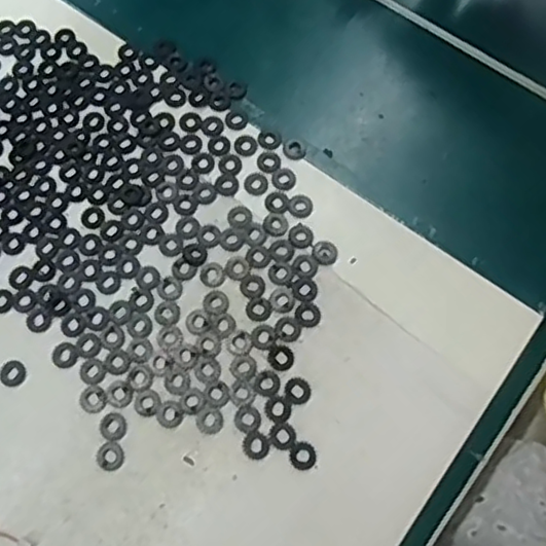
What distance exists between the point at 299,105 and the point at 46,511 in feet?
0.672

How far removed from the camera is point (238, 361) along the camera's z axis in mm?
271

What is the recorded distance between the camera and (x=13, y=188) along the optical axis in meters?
0.289

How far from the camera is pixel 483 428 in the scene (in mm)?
270

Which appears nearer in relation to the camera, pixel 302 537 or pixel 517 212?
pixel 302 537

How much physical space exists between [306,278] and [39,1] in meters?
0.196

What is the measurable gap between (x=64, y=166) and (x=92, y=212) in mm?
27

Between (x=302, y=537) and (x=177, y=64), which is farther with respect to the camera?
(x=177, y=64)

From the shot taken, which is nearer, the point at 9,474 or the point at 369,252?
the point at 9,474

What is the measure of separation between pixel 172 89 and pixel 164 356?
0.127m

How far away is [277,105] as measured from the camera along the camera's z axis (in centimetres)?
30.8

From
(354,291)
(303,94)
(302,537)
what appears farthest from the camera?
(303,94)

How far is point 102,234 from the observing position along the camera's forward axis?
285 mm

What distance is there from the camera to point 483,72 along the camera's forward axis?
12.52 inches

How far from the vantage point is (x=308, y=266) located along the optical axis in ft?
0.930

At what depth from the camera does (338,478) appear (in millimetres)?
261

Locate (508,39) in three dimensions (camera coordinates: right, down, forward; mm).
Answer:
(123, -124, 355)

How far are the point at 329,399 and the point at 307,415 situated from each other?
1.1 cm

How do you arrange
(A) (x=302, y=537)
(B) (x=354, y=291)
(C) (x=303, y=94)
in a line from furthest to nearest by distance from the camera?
(C) (x=303, y=94) > (B) (x=354, y=291) > (A) (x=302, y=537)

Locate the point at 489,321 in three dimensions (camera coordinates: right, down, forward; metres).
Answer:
(0.087, 0.019, 0.281)

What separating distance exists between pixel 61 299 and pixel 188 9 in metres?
0.158

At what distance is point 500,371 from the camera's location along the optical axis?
0.274m

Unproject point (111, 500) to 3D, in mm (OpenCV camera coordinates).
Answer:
(-62, 87, 254)
